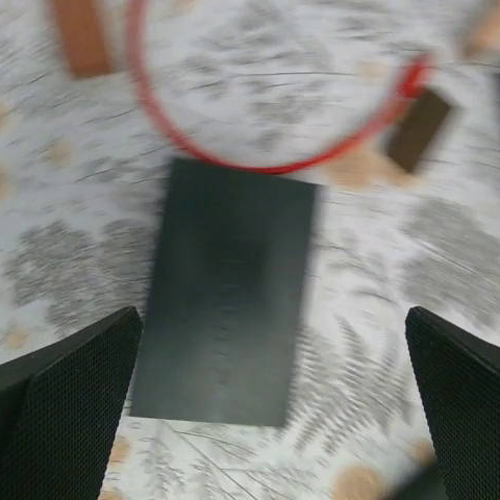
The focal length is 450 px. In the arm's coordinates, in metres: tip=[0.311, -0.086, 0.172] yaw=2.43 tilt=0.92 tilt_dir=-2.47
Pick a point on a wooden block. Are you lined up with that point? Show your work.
Wooden block: pixel (78, 20)
Spot straight below the gripper: (225, 290)
Error right in the picture ≈ -0.090 m
Error up in the picture ≈ 0.164 m
Picture right, in the arm's axes = (cos(yaw), sin(yaw)) = (cos(2.43), sin(2.43)) = (-0.757, 0.653)
Picture up, in the arm's axes = (-sin(yaw), cos(yaw)) = (-0.653, -0.757)
Move = error right · picture right + error up · picture up = -0.090 · (-0.757, 0.653) + 0.164 · (-0.653, -0.757) = (-0.039, -0.183) m
New position = tip + move = (0.311, -0.086) + (-0.039, -0.183) = (0.272, -0.269) m
Distance to move = √((-0.039)² + (-0.183)²) = 0.187 m
Lined up (within 0.02 m)? 0.187 ≥ 0.02, so no
